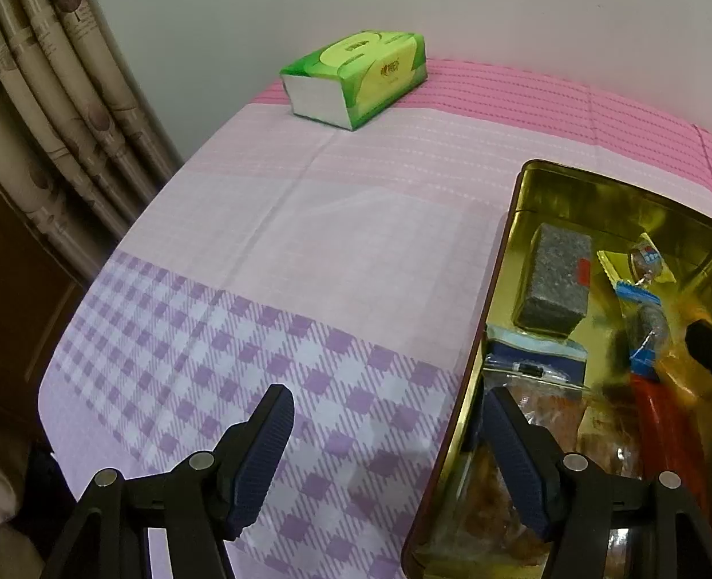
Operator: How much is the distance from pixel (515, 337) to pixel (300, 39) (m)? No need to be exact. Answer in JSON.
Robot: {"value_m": 0.54}
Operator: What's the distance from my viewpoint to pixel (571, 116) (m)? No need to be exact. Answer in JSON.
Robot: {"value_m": 0.29}
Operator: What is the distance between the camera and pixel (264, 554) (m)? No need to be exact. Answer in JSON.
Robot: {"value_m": 0.15}
